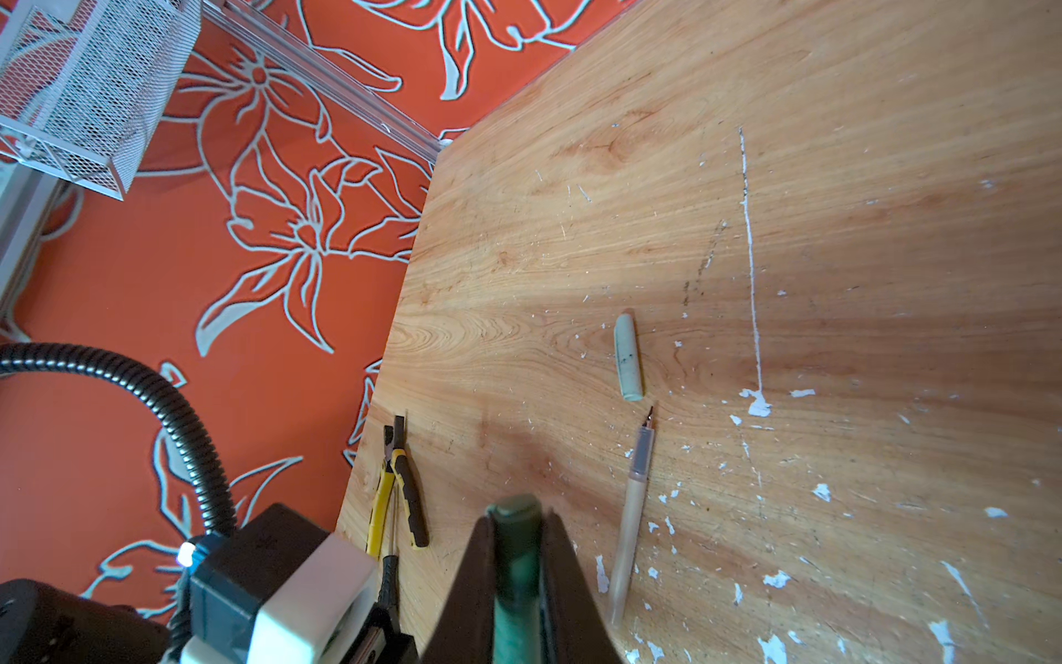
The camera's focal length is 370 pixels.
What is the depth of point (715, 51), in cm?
29.0
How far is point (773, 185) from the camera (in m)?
0.23
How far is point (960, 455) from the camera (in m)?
0.15
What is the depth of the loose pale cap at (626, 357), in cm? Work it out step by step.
Physical span ≈ 6.0 cm
Edges: (621, 314), (633, 402)
Span in the image = √((633 − 621)² + (402 − 314)²) = 89 px
Distance from the camera = focal length × physical span ÷ span in the image = 370 × 6.0 ÷ 89 = 24.9 cm
